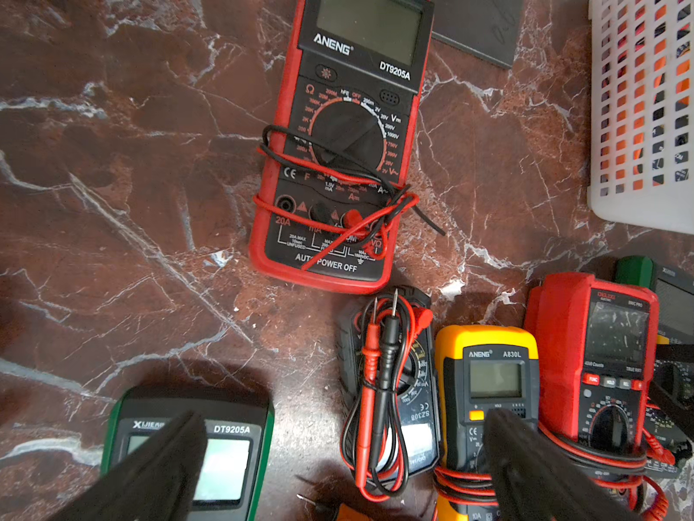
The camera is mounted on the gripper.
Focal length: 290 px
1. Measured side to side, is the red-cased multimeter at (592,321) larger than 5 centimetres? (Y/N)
Y
